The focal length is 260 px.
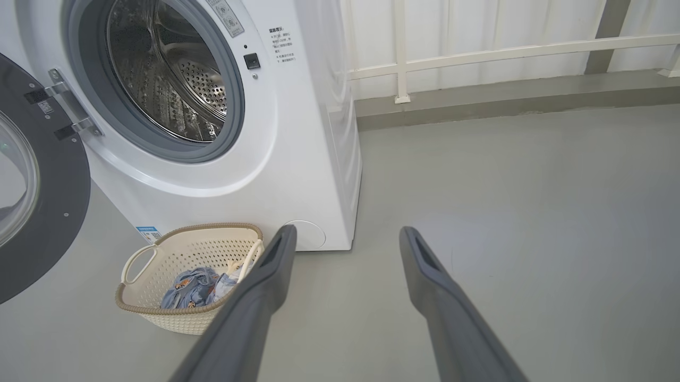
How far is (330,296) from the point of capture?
0.56 meters

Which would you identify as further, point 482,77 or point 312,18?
point 482,77

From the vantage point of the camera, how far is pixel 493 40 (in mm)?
988

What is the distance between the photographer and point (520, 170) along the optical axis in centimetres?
76.7

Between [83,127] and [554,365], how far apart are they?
916mm

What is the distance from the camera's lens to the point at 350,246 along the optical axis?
616 mm

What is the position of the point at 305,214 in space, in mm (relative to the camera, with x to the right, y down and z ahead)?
(-68, 52, 560)

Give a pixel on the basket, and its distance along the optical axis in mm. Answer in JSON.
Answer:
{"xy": [175, 318], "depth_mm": 462}

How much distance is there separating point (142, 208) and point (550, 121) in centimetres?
134.9

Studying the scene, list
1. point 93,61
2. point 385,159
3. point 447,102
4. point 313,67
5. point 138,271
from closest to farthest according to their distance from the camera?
1. point 313,67
2. point 93,61
3. point 138,271
4. point 385,159
5. point 447,102

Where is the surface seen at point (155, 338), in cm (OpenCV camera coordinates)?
(-39.0, 32.0, 55.3)

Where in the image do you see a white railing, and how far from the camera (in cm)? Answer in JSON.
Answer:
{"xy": [477, 57], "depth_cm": 101.0}

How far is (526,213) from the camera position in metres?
0.63

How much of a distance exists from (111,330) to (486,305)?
81.3 cm

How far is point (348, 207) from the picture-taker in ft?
1.97

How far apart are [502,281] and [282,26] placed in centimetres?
58.3

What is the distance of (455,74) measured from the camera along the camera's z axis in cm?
117.2

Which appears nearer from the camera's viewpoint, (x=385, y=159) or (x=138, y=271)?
(x=138, y=271)

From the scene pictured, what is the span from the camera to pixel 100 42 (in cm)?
45.5
